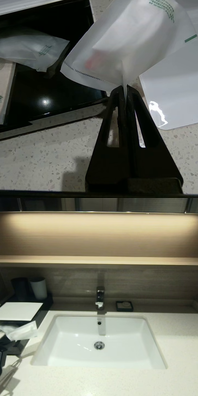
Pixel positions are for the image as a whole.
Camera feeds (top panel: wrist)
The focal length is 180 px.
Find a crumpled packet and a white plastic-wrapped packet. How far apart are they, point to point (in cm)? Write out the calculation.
Crumpled packet: at (24, 48), depth ≈ 22.2 cm
White plastic-wrapped packet: at (131, 41), depth ≈ 12.5 cm
Gap across the image ≈ 12.5 cm
Depth gap = 22.2 - 12.5 = 9.7 cm
Total distance = sqrt(gap across the image^2 + depth gap^2) = sqrt(12.5^2 + 9.7^2) = 15.8 cm
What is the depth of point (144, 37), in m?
0.125
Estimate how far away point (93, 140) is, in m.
0.214
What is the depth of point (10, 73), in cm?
23.1
